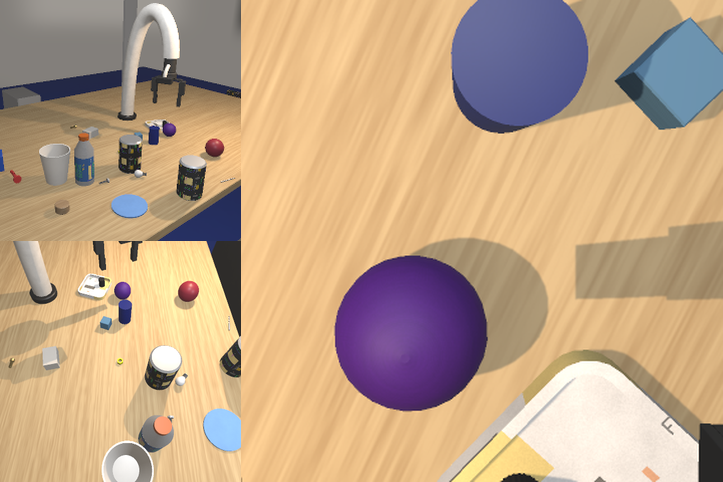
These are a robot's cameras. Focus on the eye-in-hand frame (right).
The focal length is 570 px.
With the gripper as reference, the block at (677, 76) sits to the right.
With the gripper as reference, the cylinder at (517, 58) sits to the right.
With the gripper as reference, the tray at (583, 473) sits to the right.
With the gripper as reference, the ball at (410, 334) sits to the left.
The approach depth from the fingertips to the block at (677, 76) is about 11.2 cm.
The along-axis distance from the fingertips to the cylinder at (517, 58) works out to 7.3 cm.
